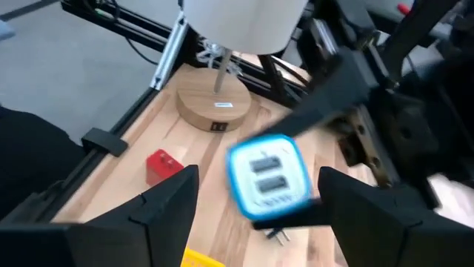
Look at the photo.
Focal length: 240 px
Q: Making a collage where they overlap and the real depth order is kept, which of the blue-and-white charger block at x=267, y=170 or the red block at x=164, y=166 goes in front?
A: the blue-and-white charger block
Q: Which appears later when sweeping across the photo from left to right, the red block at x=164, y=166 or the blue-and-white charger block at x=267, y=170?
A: the blue-and-white charger block
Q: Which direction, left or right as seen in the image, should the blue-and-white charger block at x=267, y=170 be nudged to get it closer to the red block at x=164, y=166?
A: left
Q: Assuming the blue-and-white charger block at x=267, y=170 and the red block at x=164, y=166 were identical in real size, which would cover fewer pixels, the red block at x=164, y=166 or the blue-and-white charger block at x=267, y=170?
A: the red block
